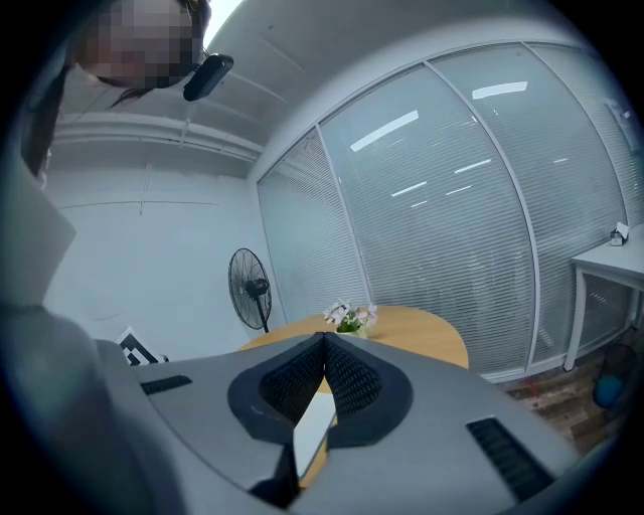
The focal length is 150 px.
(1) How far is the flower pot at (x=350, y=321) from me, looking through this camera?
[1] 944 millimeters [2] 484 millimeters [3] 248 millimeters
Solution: 2
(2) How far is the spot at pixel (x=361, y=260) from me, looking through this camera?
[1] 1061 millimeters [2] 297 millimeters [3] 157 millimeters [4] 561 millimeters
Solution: 1
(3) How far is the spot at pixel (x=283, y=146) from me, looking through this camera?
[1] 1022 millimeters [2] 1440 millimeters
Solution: 2
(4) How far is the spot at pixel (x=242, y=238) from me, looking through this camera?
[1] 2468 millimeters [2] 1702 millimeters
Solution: 2
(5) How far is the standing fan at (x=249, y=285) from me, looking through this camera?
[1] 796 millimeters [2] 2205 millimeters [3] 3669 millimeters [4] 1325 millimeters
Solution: 4
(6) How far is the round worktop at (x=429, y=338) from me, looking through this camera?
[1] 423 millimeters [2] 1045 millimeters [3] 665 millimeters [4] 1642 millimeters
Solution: 1
